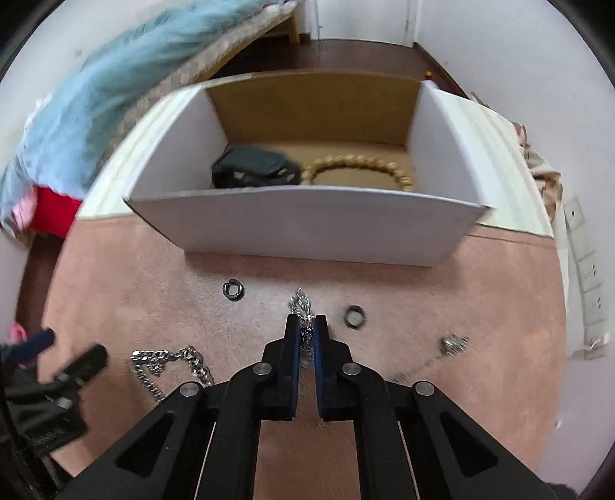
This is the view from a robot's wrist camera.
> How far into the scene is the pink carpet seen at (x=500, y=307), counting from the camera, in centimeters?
12.4 centimeters
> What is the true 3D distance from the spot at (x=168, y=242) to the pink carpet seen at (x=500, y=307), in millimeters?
256 millimeters
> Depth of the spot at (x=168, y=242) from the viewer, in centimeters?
16.7 centimeters
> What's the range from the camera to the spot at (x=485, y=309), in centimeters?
12.5 centimeters
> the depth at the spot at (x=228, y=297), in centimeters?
14.4 centimeters
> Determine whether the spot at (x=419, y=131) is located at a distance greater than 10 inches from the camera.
No
